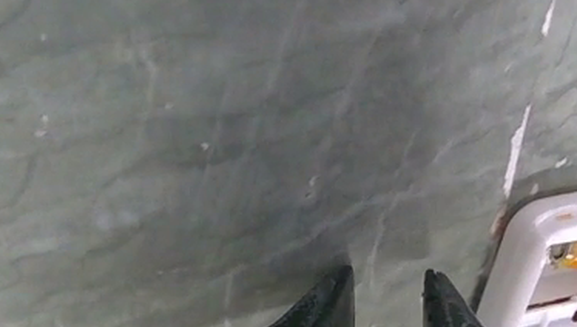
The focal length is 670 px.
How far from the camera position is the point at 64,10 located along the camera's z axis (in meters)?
0.103

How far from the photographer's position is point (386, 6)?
0.117 metres

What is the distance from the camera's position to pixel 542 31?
13.0 centimetres

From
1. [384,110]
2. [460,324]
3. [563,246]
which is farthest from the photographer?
[563,246]

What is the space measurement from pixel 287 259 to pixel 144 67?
0.052 metres

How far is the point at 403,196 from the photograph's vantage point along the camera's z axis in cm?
14.3

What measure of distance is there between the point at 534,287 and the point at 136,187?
9.8 cm

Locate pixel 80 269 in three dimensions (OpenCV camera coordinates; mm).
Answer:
(-37, 19, 128)

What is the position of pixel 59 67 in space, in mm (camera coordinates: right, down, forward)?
(-33, -14, 107)

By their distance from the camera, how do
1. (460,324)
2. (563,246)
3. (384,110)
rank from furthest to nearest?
1. (563,246)
2. (384,110)
3. (460,324)

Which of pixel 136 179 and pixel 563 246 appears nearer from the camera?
pixel 136 179

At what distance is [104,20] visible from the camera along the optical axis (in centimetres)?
10.5

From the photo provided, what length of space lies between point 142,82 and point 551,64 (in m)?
0.082

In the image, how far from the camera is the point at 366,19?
0.385 ft

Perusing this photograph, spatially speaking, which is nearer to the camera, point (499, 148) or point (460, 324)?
point (460, 324)

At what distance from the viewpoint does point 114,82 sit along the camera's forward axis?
0.364ft

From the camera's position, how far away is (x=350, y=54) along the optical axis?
0.120 m

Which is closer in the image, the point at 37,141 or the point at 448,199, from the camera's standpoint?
the point at 37,141

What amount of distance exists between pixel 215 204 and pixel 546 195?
0.269ft

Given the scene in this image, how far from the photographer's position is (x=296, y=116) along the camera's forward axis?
0.407 feet

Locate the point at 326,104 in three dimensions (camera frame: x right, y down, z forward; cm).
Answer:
(0.7, -1.1, 12.4)

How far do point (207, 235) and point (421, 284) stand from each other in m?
0.058
